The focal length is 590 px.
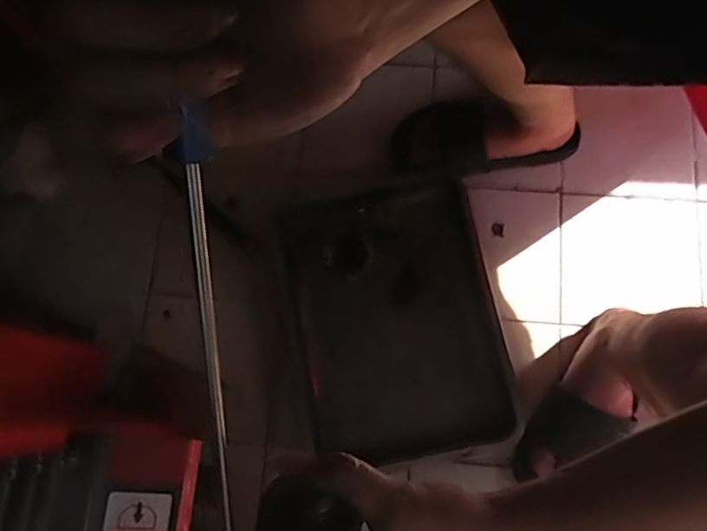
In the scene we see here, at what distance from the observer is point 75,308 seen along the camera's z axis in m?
0.809

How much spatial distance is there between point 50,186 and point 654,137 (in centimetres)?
93.1

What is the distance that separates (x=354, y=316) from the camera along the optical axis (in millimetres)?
862

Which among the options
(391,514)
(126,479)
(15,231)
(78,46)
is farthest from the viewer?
(15,231)

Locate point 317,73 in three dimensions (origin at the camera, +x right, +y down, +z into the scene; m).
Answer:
(-0.014, -0.076, 0.231)

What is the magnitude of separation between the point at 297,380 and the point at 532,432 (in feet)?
1.084

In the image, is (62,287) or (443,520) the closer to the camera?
(443,520)

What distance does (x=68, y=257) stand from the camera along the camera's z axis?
0.871 m

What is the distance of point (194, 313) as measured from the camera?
89.1 cm

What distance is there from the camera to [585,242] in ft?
2.900

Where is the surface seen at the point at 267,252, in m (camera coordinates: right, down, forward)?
(-0.123, -0.018, 0.834)

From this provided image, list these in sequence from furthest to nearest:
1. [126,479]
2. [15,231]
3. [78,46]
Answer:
[15,231], [78,46], [126,479]

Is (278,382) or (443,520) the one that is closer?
(443,520)

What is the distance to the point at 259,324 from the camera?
0.838 m

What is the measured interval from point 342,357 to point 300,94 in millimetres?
653

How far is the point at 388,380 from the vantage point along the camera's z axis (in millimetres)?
847

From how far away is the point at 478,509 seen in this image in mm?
274

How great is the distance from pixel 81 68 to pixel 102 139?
0.100m

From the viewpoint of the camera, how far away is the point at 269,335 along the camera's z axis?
2.760ft

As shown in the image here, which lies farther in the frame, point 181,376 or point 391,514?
point 181,376

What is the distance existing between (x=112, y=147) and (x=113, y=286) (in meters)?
0.205

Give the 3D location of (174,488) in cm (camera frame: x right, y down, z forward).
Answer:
(-17.6, 21.9, 57.8)

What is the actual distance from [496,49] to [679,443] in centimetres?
40.6
